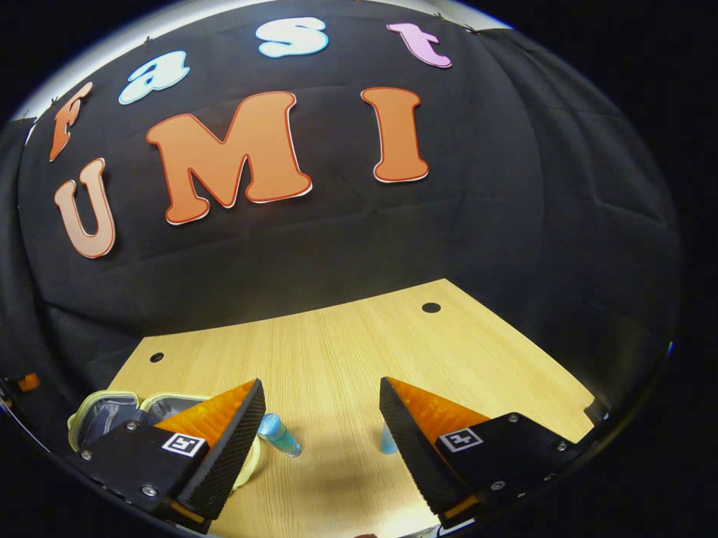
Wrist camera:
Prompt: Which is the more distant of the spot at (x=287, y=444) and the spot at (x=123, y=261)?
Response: the spot at (x=123, y=261)

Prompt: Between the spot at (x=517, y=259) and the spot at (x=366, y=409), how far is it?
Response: 0.755 m

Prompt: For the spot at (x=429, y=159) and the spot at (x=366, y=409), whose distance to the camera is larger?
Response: the spot at (x=429, y=159)

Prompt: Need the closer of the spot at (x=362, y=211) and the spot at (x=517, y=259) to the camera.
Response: the spot at (x=362, y=211)

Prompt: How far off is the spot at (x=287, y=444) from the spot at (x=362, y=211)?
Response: 0.571 m

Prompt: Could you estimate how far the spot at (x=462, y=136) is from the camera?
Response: 0.570 m

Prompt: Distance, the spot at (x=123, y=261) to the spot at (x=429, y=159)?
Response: 0.882 m

